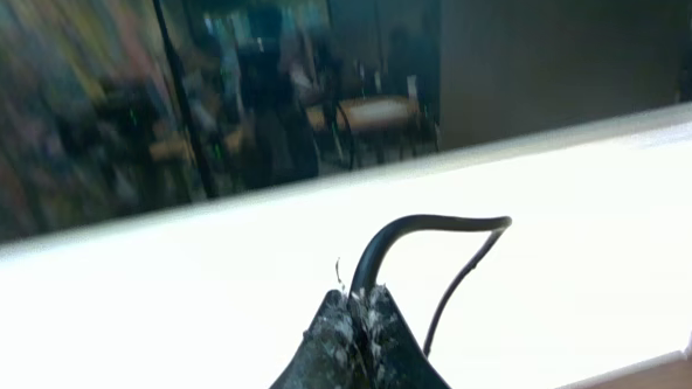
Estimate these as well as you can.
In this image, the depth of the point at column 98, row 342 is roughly 40.0 centimetres.
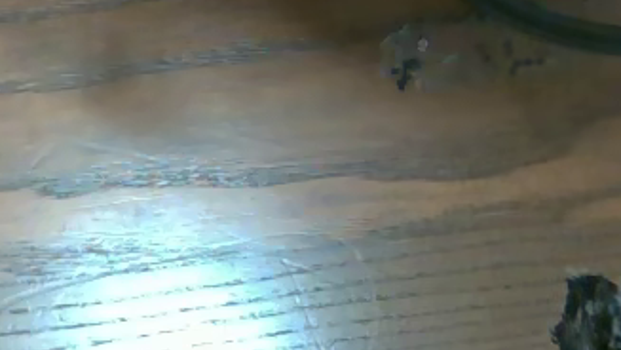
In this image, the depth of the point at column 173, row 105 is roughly 14.4 centimetres.
